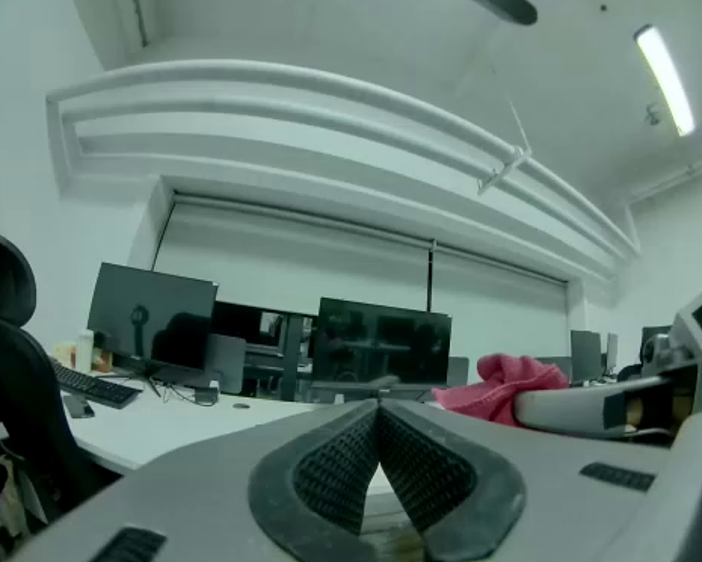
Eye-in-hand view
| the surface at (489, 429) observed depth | 6.5 cm. |
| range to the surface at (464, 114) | 129.3 cm. |
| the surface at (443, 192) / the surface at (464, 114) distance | 67.7 cm. |
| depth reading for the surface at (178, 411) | 58.7 cm. |
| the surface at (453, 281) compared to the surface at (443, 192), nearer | The surface at (443, 192). |
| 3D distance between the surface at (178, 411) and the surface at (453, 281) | 164.0 cm. |
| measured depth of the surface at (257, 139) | 107.3 cm. |
